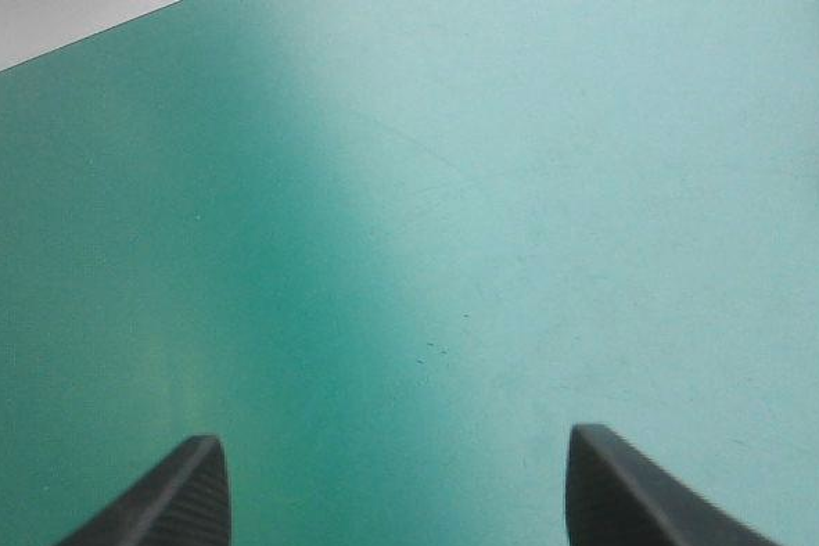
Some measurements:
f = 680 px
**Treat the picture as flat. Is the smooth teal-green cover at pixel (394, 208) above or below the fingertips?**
Above.

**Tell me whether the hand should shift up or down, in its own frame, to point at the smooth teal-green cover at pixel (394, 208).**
Down.

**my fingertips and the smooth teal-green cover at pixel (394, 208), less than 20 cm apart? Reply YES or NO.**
NO.

